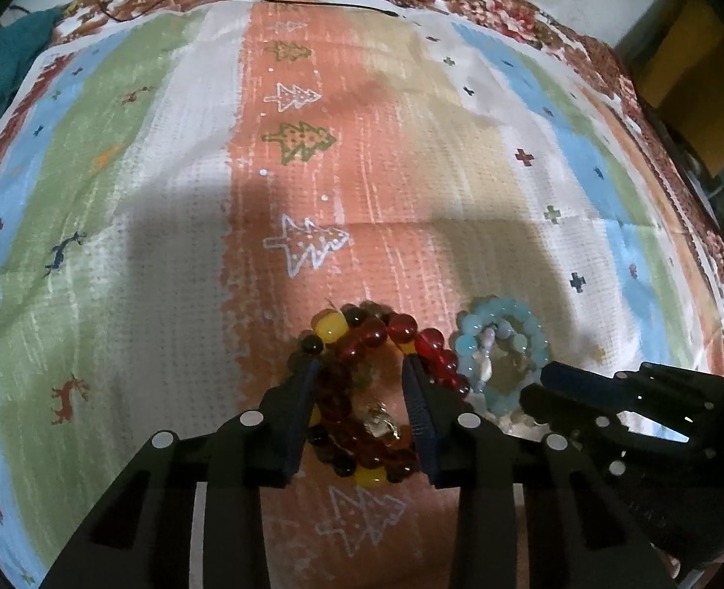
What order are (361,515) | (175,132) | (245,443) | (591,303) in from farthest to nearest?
(591,303)
(175,132)
(361,515)
(245,443)

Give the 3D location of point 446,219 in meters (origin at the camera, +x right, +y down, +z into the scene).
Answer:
(0.052, -0.045, 0.175)

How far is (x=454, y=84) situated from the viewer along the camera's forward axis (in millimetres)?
249

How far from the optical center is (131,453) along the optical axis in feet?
0.305

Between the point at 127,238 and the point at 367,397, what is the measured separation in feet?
0.478

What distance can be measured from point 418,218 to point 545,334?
0.110 meters

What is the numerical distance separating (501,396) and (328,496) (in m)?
0.103

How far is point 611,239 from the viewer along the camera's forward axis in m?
0.219

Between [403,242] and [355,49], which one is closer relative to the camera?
[403,242]

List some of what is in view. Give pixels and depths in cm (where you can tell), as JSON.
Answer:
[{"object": "pale blue bead bracelet", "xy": [505, 329]}, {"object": "striped patterned cloth", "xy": [156, 211], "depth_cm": 12.7}]

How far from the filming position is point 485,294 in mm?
164

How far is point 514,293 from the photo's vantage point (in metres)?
0.170

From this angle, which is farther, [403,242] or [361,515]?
[403,242]

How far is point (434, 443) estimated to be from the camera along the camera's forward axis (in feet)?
0.235

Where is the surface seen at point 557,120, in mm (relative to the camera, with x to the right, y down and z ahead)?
(262, -229, 289)

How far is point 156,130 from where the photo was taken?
0.149 meters

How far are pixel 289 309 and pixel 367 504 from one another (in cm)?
9.9

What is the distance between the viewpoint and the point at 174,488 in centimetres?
5.1
